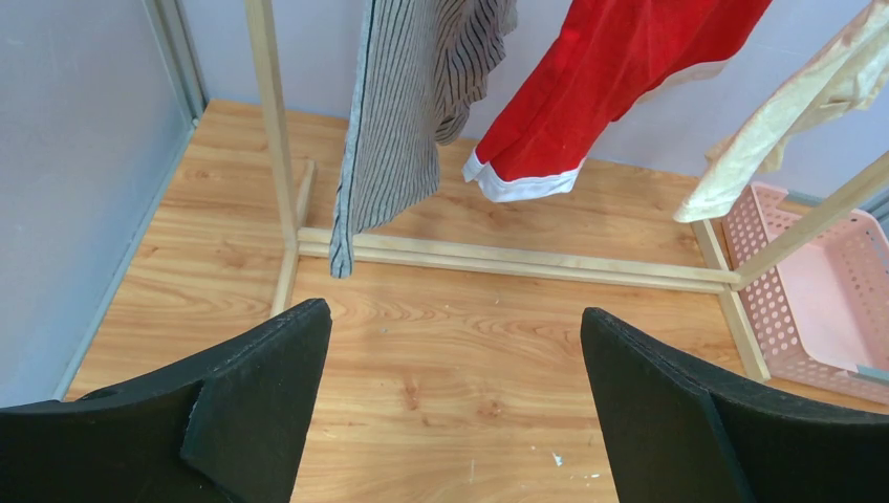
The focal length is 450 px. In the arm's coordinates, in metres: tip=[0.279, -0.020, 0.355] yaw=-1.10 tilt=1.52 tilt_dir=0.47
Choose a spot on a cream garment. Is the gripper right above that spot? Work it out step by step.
Cream garment: pixel (853, 88)
Spot straight below the gripper: (384, 494)
Offset right in the image ≈ 0.305 m
Offset up in the image ≈ 0.238 m
Image right, in the arm's axes = (cos(yaw), sin(yaw)) = (cos(-1.10), sin(-1.10)) = (0.454, -0.891)
Image up, in the arm's axes = (-sin(yaw), cos(yaw)) = (0.891, 0.454)
Move = offset right * image right + offset up * image up = 0.305 * (0.454, -0.891) + 0.238 * (0.891, 0.454) = (0.351, -0.164) m
Target = tip + move = (0.279, -0.020) + (0.351, -0.164) = (0.630, -0.184) m
Distance to move = sqrt(0.351^2 + (-0.164)^2) = 0.387 m
Lined up (within 0.02 m)? 0.387 >= 0.02, so no
